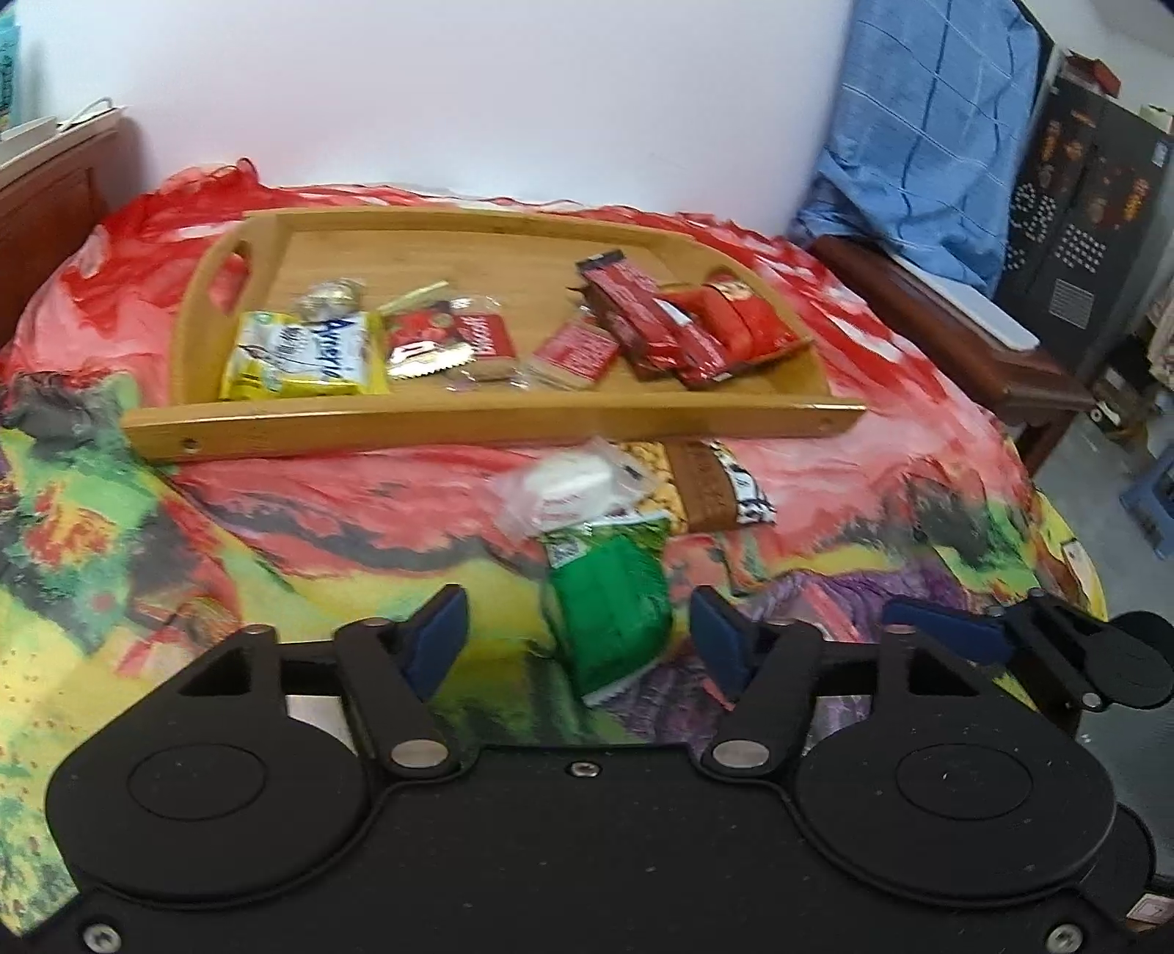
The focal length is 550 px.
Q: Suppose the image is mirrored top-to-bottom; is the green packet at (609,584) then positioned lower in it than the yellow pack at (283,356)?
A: No.
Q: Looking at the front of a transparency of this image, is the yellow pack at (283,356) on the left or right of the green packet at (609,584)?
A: Left.
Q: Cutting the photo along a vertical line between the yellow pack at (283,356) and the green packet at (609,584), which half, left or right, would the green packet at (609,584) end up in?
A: Right.
